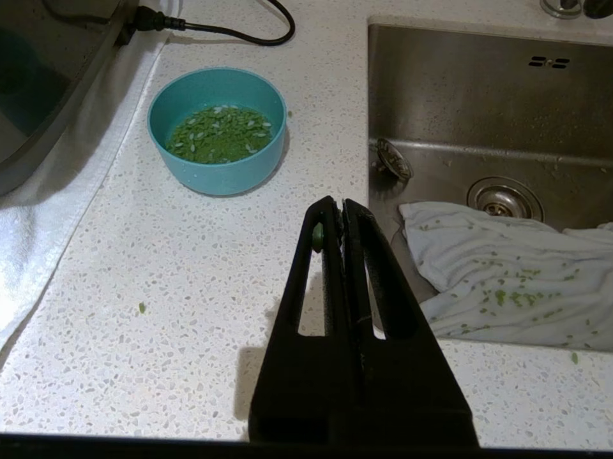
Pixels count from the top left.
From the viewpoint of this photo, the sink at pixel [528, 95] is 529 millimetres away.
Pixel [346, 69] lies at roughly 415 millimetres from the camera.
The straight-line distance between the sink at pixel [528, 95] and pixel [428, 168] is 152 millimetres.
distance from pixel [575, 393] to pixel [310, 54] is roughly 370 millimetres
